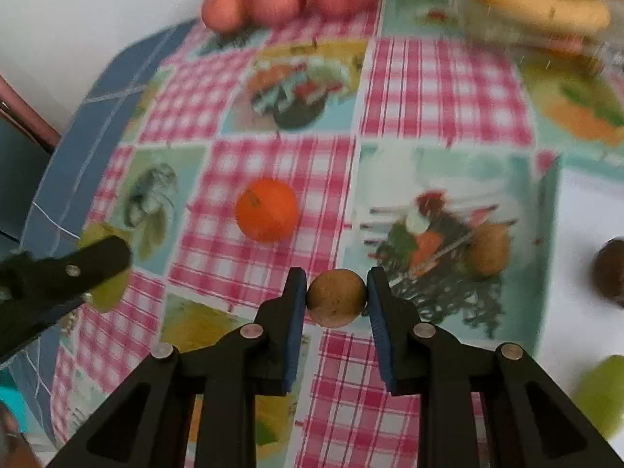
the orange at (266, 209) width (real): 4 cm
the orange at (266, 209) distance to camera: 16 cm
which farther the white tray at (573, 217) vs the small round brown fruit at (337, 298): the white tray
